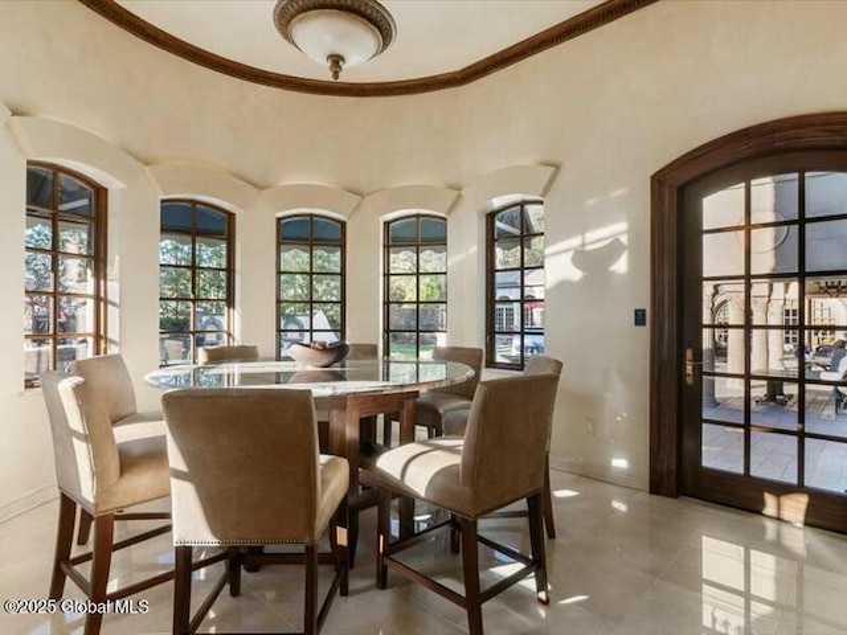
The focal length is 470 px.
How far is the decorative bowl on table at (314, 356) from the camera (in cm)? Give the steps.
Endpoints: (288, 354), (348, 353)
True size ≈ 33.5 cm
Size in pixels = sqrt((348 - 288)^2 + (354 - 353)^2) = 60 px
Depth = focal length * true size / size in pixels = 470 * 33.5 / 60 = 262.4 cm
